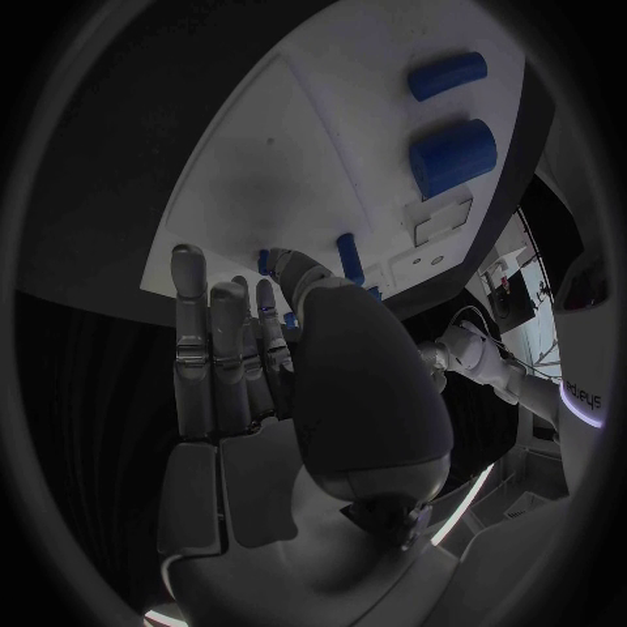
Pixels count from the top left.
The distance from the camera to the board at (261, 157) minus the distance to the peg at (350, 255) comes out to -0.07 meters.
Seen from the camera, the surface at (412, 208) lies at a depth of 0.13 meters.
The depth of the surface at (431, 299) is 0.50 meters.
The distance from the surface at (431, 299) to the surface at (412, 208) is 0.48 meters.
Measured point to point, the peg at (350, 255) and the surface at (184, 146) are 0.13 meters apart.
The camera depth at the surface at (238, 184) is 0.09 meters.
